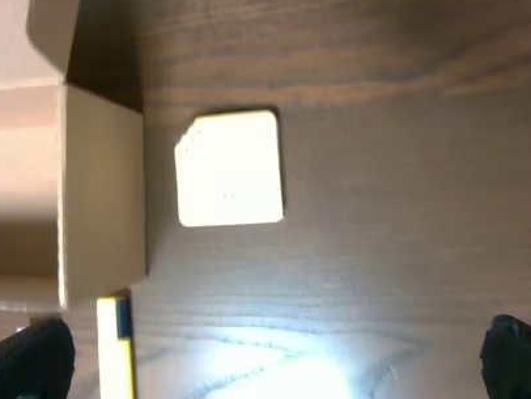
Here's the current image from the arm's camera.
Is the yellow highlighter at pixel (113,306) closer to the image's right edge than to its left edge?
=> No
If the image were cropped to keep only x < width / 2, would the yellow highlighter at pixel (113,306) be cut out?
=> No
If arms enter from the left and right edges of the photo and the nearer arm always does the grasp, should the right arm take the box at pixel (3,155)?
=> No
